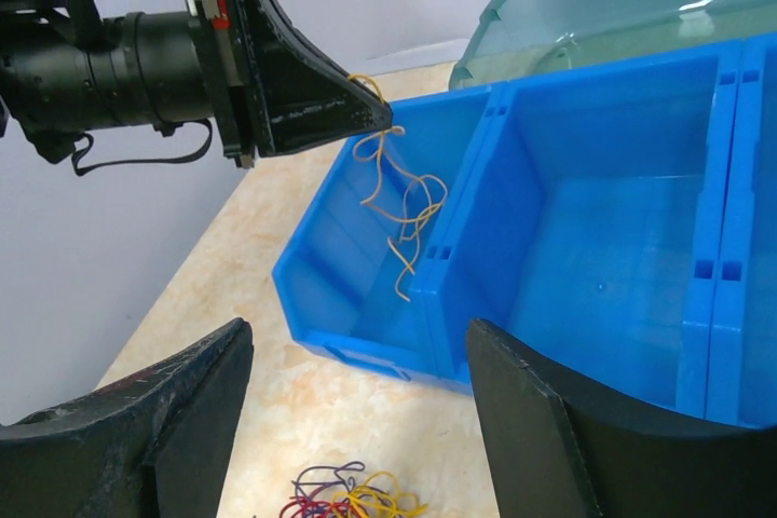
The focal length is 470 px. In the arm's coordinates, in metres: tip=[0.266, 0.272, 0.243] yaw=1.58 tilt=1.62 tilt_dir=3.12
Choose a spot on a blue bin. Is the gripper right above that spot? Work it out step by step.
Blue bin: at (772, 307)
Going straight down, the gripper lands at: (544, 510)
Offset right in the picture ≈ 0.170 m
Offset up in the picture ≈ 0.091 m
Picture right, in the arm's axes = (cos(yaw), sin(yaw)) = (cos(1.58), sin(1.58)) = (-0.009, 1.000)
Picture up, in the arm's axes = (-sin(yaw), cos(yaw)) = (-1.000, -0.009)
Move = offset right · picture right + offset up · picture up = 0.170 · (-0.009, 1.000) + 0.091 · (-1.000, -0.009) = (-0.093, 0.169) m
Target = tip + move = (0.266, 0.272) + (-0.093, 0.169) = (0.173, 0.441) m
Length of the move = √((-0.093)² + 0.169²) = 0.193 m
Lined up (within 0.02 m)? 0.193 ≥ 0.02, so no
